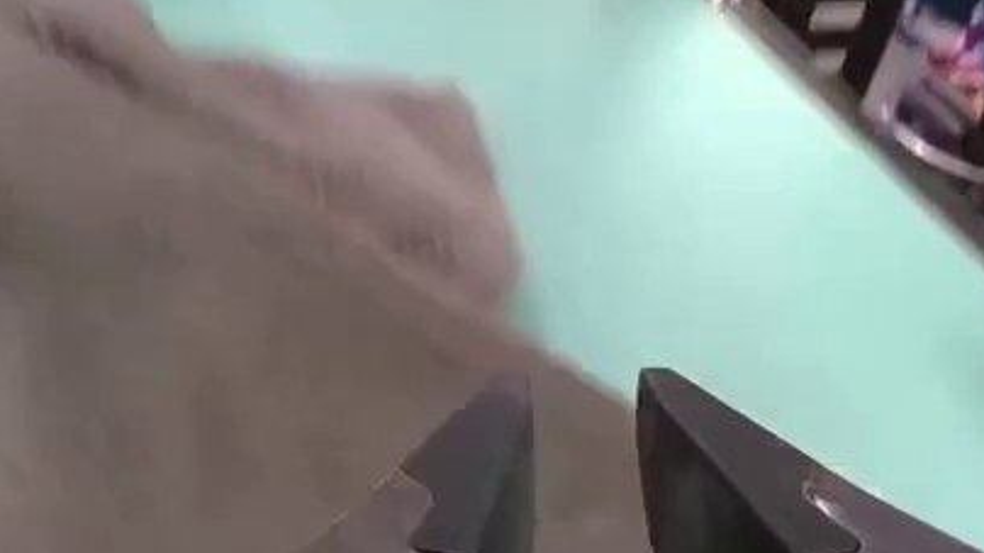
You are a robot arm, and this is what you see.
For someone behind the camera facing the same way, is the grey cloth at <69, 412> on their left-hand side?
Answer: yes
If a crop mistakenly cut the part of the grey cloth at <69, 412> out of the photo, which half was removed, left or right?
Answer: left
